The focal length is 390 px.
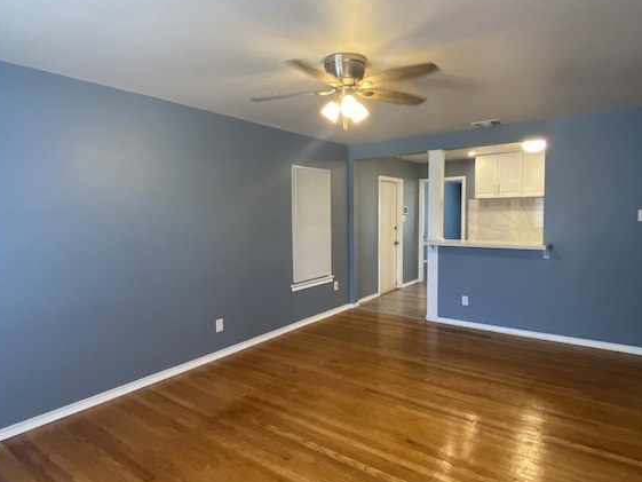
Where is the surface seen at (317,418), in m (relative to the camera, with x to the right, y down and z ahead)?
(-0.02, 1.23, 2.67)

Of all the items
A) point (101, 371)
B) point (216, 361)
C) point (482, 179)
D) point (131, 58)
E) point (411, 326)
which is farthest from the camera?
point (482, 179)

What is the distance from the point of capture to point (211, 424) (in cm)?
265

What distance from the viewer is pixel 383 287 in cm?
665

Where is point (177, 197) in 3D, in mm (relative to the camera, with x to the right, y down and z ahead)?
(-1263, -385, 3473)

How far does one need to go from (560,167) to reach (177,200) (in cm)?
383

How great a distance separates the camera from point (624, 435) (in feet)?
7.64

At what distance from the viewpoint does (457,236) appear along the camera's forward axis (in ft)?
26.4

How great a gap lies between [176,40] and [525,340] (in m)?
4.22

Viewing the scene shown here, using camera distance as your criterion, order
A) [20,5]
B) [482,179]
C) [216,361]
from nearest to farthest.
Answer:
[20,5]
[216,361]
[482,179]

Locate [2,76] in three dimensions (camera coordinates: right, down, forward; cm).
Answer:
(-199, -103, 250)

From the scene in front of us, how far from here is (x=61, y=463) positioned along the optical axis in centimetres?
230

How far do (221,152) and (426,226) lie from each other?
5609 millimetres

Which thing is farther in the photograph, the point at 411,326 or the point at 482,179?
the point at 482,179

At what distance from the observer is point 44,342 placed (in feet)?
8.90

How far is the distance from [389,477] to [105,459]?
165 centimetres

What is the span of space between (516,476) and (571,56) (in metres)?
2.48

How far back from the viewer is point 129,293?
317 cm

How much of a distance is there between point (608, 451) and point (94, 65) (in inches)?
156

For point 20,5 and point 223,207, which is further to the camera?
point 223,207

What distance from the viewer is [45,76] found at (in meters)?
2.67

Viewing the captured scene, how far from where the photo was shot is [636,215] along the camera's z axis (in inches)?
141
